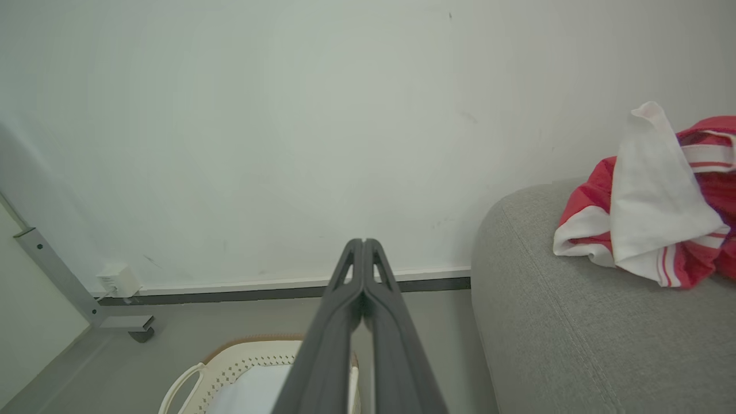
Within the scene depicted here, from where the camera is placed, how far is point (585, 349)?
22.1 centimetres

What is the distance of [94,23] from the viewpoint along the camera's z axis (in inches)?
19.80

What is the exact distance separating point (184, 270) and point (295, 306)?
354 millimetres

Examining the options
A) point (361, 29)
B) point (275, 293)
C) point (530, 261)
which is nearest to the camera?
point (530, 261)

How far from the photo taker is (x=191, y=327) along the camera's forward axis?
79.8 centimetres

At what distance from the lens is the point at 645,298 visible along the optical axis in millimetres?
220

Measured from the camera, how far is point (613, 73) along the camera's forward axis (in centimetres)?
44.6

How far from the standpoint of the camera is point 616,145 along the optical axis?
502 millimetres

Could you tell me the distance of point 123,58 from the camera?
0.533m

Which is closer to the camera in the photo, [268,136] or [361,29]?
[361,29]

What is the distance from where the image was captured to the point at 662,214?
0.208 metres

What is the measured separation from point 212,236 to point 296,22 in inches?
21.44

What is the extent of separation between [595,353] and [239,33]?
667 millimetres

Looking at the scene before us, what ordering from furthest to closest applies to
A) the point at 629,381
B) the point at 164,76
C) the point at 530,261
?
the point at 164,76
the point at 530,261
the point at 629,381

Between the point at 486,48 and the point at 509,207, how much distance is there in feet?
0.899

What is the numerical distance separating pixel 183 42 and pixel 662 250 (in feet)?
2.444

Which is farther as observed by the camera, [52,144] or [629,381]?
[52,144]

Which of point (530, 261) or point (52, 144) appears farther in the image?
point (52, 144)

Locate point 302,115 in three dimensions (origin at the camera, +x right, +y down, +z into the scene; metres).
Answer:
(-0.125, -0.227, 0.551)

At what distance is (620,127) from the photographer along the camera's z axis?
486mm

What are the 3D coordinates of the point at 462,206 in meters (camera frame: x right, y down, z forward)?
(0.212, -0.052, 0.609)

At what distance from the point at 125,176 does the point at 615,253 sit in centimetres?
93.3

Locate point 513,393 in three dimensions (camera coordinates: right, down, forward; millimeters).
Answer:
(161, 178, 297)
